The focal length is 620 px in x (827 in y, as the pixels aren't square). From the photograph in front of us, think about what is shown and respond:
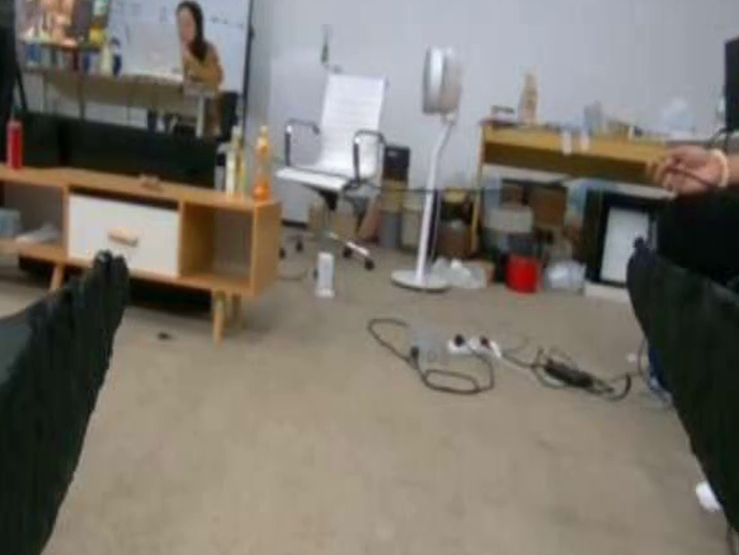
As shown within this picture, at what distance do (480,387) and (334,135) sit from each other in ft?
6.38

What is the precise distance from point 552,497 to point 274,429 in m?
0.70

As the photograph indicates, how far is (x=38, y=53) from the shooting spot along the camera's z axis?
322.4 centimetres

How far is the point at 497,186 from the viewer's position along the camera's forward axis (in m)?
4.07

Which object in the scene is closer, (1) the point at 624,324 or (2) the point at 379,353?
(2) the point at 379,353

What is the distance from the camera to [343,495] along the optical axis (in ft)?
4.41

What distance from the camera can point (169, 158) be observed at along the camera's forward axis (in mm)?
2289

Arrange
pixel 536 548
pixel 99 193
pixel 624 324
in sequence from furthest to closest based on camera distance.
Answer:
pixel 624 324 > pixel 99 193 > pixel 536 548

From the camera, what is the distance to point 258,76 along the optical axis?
15.155 ft

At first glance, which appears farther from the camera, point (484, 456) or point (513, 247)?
point (513, 247)

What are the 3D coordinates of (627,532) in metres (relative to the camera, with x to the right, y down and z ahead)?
(0.572, 0.424, 1.385)

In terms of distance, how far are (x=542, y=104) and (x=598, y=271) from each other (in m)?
1.10

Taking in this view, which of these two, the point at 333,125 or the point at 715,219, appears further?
the point at 333,125

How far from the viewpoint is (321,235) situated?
3963 millimetres

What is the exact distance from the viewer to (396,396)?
1893mm

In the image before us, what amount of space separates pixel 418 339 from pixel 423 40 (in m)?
2.63

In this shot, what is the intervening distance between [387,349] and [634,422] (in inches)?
33.36

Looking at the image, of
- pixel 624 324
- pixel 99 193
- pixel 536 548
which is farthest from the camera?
pixel 624 324

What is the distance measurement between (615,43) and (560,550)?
146.24 inches

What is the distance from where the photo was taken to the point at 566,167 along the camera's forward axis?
155.07 inches

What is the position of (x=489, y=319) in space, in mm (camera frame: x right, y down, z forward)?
(558, 143, 2891)

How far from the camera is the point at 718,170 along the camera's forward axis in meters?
1.31

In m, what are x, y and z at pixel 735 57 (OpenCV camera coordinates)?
(1.265, -0.572, 2.177)
